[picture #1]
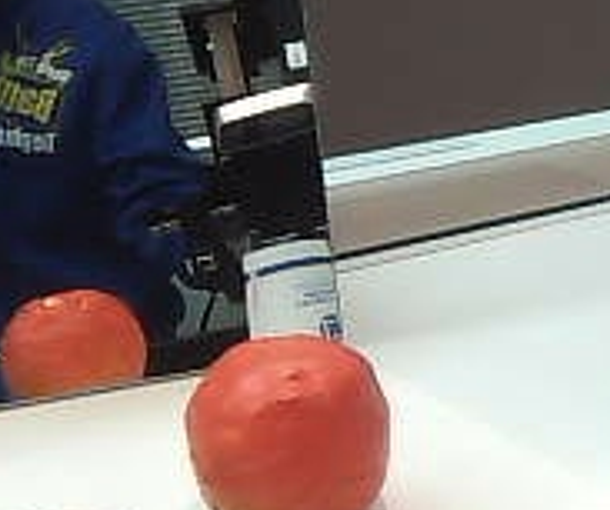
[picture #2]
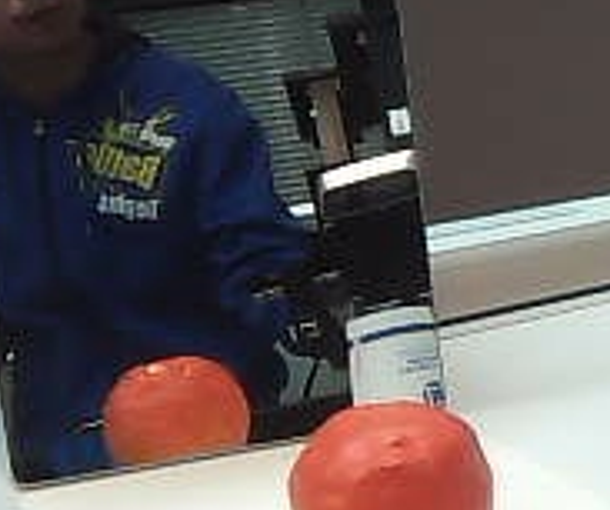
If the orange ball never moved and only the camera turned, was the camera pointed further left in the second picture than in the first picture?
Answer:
yes
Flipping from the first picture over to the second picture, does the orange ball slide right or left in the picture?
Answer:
right
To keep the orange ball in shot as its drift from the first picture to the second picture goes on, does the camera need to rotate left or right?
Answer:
right
